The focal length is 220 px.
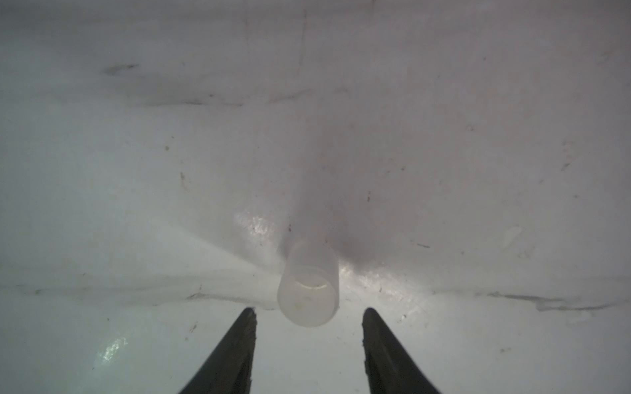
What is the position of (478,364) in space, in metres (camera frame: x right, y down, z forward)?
(0.085, 0.082, 0.120)

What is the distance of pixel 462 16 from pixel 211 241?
134mm

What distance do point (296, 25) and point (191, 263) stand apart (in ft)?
0.373

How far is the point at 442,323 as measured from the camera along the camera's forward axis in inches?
4.49

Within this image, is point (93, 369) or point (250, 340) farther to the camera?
point (93, 369)

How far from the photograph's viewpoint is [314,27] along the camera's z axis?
0.268ft

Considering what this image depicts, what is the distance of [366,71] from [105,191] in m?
0.132

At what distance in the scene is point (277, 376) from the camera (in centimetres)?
13.5

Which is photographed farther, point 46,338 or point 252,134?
point 46,338

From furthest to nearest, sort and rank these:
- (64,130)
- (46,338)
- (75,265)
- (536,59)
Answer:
1. (46,338)
2. (75,265)
3. (64,130)
4. (536,59)

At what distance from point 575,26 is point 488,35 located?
1.05 inches

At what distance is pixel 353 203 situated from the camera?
0.328 feet

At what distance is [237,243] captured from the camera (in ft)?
0.363

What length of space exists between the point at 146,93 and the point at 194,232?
6.2 centimetres

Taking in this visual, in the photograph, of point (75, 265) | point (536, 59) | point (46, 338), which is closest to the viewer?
point (536, 59)

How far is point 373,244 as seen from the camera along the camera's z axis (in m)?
0.105

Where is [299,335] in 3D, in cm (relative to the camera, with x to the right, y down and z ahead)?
(-0.9, 7.2, 12.5)

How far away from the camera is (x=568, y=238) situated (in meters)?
0.097

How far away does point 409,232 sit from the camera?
0.102 metres

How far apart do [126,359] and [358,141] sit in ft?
0.622

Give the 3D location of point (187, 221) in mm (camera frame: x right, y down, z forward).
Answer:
(-63, 11, 109)

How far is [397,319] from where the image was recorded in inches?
4.56

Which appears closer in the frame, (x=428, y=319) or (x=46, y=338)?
(x=428, y=319)
